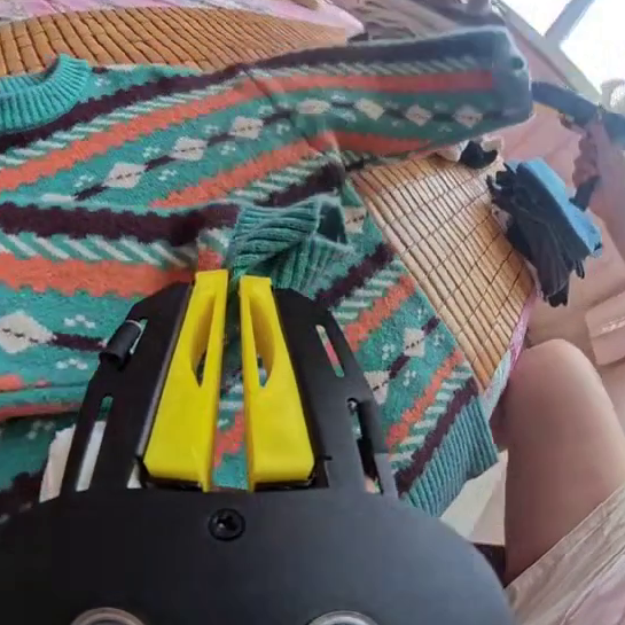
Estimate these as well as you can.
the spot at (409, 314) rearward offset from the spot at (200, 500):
0.302 m.
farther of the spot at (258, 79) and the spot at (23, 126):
The spot at (258, 79).
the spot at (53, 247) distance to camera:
0.182 m.
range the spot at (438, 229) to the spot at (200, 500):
0.527 m.
